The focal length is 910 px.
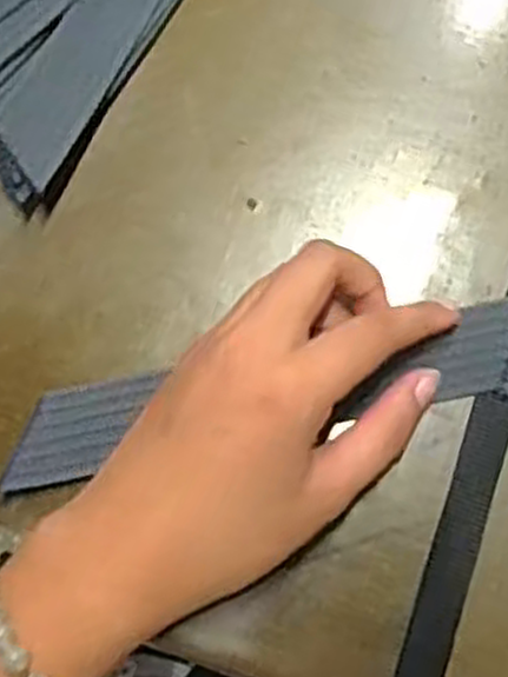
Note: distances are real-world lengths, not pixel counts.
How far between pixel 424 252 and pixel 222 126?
0.309ft

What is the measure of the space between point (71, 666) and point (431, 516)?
0.412 feet

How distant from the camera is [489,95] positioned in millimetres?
347

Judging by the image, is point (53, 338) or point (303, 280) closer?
point (303, 280)

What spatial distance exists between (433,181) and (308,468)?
0.409 feet

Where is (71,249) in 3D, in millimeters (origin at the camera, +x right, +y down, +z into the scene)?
(-69, -35, 350)

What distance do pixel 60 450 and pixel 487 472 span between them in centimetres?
15.3

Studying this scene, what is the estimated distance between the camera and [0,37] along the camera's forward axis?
35.2 cm

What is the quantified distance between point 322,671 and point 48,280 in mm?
169

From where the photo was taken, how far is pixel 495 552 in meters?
0.32

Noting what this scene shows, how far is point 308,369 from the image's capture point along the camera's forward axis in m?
0.28

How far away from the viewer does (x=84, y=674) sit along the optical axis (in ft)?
0.95

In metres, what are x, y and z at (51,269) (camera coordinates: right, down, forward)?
(-0.075, -0.027, 0.349)

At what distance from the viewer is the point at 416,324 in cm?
30.8

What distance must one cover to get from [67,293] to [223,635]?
13.4 cm

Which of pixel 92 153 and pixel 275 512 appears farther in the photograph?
pixel 92 153

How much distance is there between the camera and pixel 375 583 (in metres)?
0.32

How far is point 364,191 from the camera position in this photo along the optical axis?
343 mm

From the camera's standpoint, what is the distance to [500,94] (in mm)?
347

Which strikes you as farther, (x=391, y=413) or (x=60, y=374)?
(x=60, y=374)

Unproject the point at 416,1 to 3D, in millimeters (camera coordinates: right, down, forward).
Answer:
(67, -139, 357)
